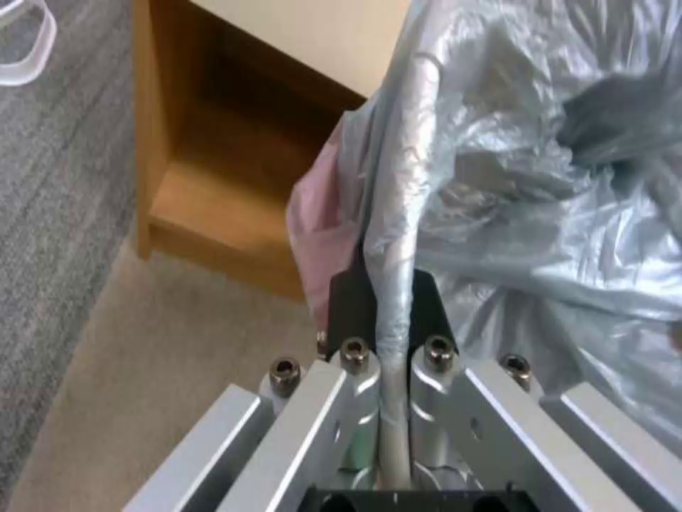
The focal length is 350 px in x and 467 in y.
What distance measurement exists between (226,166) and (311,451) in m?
0.456

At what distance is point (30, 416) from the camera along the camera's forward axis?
13.15 inches

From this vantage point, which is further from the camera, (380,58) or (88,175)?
(88,175)

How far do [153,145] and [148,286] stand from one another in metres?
0.144

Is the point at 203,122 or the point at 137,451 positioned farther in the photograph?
the point at 203,122

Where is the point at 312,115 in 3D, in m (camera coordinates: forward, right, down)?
(0.621, -0.051, -0.187)

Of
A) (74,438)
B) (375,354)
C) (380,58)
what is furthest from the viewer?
(74,438)

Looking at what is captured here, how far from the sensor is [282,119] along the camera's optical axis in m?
0.582

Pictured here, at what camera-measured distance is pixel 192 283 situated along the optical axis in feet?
1.500

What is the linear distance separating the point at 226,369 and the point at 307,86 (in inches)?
15.67

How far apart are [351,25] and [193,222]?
26.4cm

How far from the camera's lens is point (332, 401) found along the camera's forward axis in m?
0.077

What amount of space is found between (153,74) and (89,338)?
0.230 metres

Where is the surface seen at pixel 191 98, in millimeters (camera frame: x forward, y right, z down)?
(475, -204, -161)

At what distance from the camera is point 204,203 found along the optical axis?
1.440 feet

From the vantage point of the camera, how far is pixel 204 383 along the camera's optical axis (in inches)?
16.16

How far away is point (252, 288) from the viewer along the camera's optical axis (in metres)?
0.489

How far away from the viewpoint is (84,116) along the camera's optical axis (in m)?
0.502

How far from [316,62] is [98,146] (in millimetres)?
386

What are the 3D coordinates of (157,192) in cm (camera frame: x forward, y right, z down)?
(41.4, -21.8, -5.7)

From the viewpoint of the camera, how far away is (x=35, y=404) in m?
0.339

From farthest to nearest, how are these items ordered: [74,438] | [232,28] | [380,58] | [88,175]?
[232,28] → [88,175] → [74,438] → [380,58]

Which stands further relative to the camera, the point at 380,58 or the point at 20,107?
the point at 20,107
